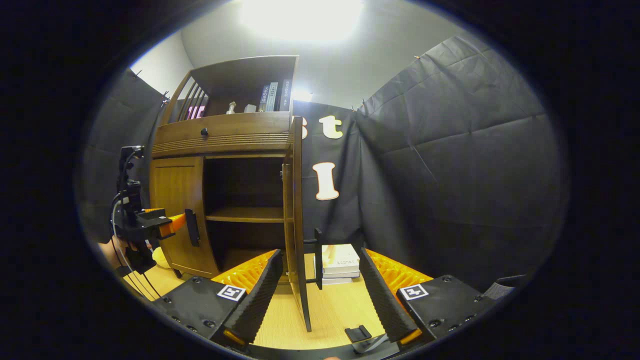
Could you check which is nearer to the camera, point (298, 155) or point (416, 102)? point (298, 155)
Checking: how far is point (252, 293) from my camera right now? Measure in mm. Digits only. 66
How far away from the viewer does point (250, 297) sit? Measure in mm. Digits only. 61
